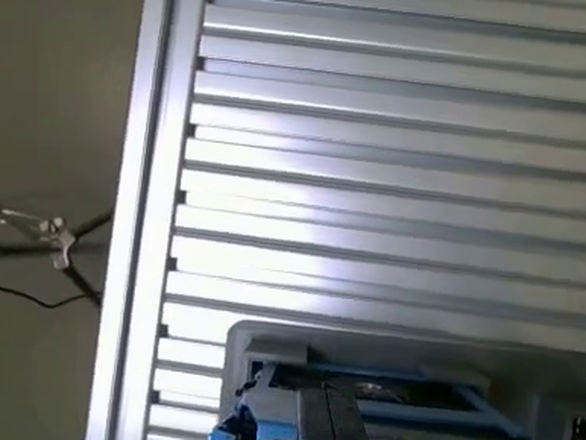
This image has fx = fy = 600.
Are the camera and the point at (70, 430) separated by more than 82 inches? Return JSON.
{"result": false}
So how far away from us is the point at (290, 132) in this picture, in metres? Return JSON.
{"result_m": 0.357}
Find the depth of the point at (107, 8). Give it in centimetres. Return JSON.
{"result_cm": 128.2}
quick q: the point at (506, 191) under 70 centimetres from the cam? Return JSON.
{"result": true}
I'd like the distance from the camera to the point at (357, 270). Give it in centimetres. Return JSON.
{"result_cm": 34.9}
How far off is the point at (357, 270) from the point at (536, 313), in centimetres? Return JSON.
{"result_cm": 10.5}
